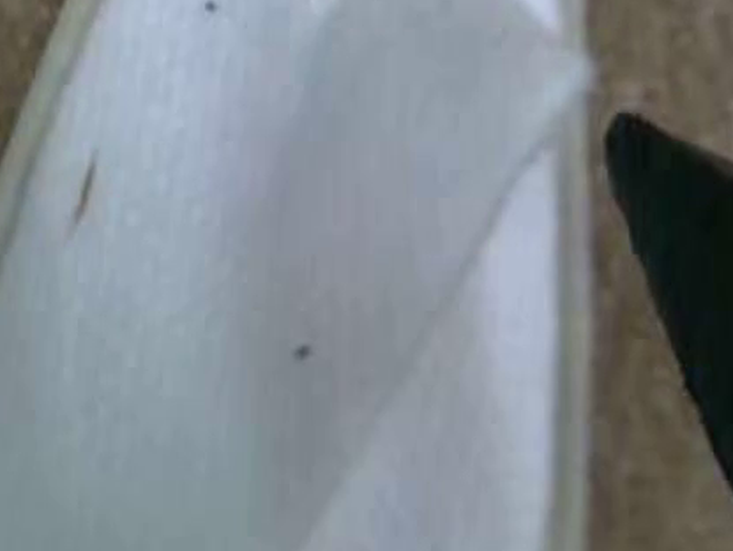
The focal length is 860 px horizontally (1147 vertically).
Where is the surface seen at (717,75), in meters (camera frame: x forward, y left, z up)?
(0.194, -0.073, 0.032)

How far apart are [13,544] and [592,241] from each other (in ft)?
0.388

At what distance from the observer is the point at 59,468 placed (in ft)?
0.488

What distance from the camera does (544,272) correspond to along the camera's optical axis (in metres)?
0.175

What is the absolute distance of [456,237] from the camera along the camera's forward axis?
172 mm

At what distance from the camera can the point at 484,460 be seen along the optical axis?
0.543 feet

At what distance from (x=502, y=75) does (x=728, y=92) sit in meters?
0.049

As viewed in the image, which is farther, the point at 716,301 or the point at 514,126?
the point at 514,126

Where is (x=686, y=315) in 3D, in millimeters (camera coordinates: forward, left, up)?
(116, -39, -3)

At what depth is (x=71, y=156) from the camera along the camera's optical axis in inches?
6.19

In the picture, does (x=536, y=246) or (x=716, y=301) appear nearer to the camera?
(x=716, y=301)

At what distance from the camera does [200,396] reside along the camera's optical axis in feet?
0.515

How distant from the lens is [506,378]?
0.555ft

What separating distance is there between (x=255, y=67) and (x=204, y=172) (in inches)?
0.77

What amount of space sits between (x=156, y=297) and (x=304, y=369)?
29 millimetres

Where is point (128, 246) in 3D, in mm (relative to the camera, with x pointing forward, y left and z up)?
(158, 45, 4)

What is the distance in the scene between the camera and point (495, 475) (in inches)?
6.52

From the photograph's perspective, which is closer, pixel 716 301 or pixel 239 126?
pixel 716 301

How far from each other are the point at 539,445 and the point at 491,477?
0.41 inches

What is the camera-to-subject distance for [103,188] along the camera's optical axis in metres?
0.158

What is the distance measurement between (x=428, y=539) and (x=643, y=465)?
45mm
